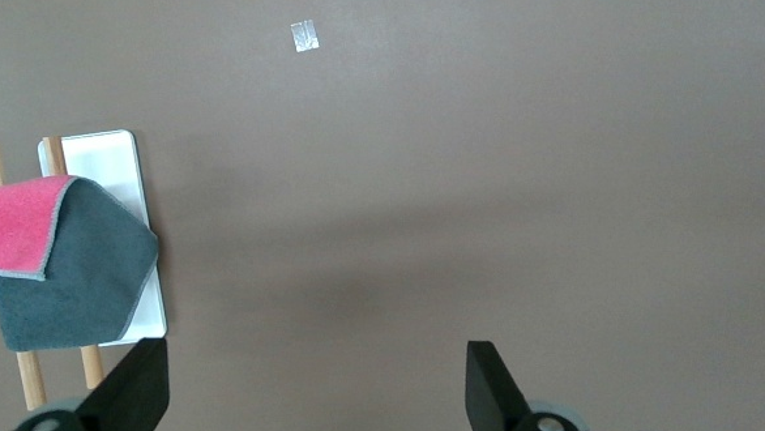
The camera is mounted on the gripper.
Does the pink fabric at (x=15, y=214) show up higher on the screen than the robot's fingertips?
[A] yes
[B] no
[A] yes
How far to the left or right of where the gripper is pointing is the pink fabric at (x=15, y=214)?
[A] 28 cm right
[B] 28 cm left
[B] 28 cm left
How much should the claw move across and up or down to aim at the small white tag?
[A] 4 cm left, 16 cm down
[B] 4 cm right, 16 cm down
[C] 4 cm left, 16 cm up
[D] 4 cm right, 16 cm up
[C] 4 cm left, 16 cm up
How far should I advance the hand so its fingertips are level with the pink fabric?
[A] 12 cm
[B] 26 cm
[B] 26 cm
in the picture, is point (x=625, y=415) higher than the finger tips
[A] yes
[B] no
[B] no
